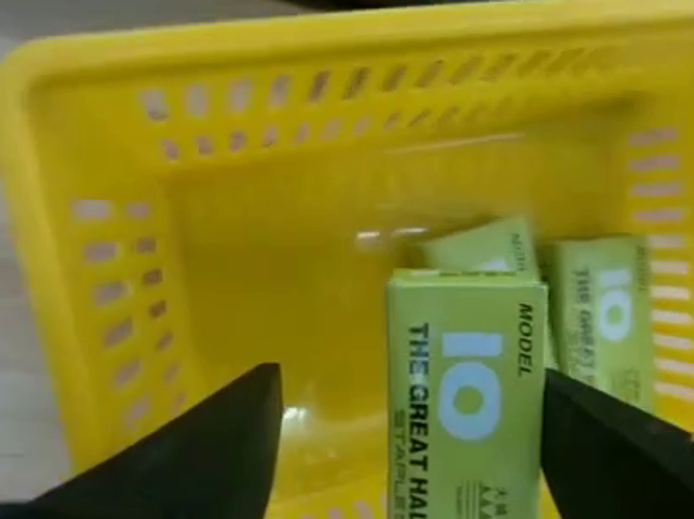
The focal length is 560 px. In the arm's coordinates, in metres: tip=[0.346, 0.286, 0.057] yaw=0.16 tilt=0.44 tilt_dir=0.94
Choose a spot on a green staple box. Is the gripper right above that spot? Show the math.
Green staple box: at (464, 407)
Spot straight below the gripper: (408, 390)
Gap right in the picture ≈ 0.003 m
Gap up in the picture ≈ 0.001 m
Picture right, in the arm's axes = (cos(yaw), sin(yaw)) = (cos(0.16), sin(0.16)) = (0.987, 0.159)
Picture up, in the arm's axes = (-sin(yaw), cos(yaw)) = (-0.159, 0.987)
Move = gap right × picture right + gap up × picture up = 0.003 × (0.987, 0.159) + 0.001 × (-0.159, 0.987) = (0.003, 0.001) m
Goal = tip + move = (0.346, 0.286) + (0.003, 0.001) = (0.349, 0.287) m
Length of the move = √(0.003² + 0.001²) = 0.003 m
Lined up (within 0.02 m)? 0.003 < 0.02, so yes
